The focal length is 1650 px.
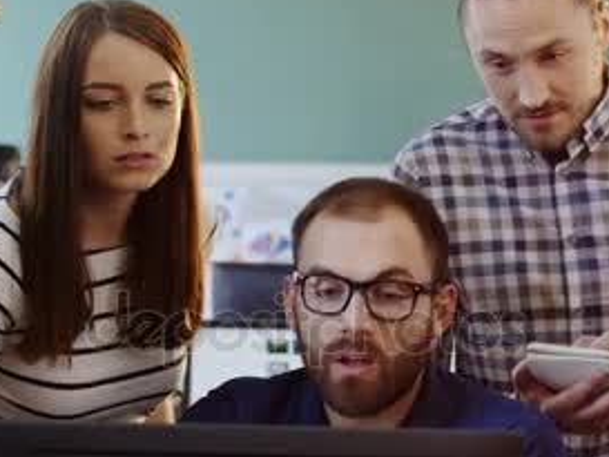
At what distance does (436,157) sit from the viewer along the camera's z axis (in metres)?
2.08

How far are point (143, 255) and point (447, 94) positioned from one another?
4.16 m

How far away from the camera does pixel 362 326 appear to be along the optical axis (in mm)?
1774

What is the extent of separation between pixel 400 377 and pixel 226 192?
4.22m

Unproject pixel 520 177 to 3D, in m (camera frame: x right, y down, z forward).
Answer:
(0.27, -0.06, 2.06)

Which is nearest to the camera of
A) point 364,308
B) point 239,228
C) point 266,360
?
point 364,308

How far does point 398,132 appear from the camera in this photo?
6032 mm

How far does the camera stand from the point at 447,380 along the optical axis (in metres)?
1.83

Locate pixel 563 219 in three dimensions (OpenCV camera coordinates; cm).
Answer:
(32, -1, 205)

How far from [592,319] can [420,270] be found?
12.0 inches

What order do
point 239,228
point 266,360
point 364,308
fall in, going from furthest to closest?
1. point 239,228
2. point 266,360
3. point 364,308

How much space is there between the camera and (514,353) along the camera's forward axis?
199 cm

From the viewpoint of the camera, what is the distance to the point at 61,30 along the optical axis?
6.09 feet

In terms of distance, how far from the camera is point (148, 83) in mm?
1847

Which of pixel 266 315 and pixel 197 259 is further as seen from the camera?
pixel 266 315

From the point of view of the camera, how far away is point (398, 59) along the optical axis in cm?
601

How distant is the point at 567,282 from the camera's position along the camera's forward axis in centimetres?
203

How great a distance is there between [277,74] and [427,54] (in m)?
0.56

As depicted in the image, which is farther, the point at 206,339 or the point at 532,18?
the point at 206,339

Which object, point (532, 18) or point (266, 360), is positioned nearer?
point (532, 18)

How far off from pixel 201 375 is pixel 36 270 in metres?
1.18

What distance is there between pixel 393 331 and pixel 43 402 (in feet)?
1.34

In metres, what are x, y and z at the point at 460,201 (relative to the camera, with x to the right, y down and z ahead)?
(0.19, -0.03, 2.06)
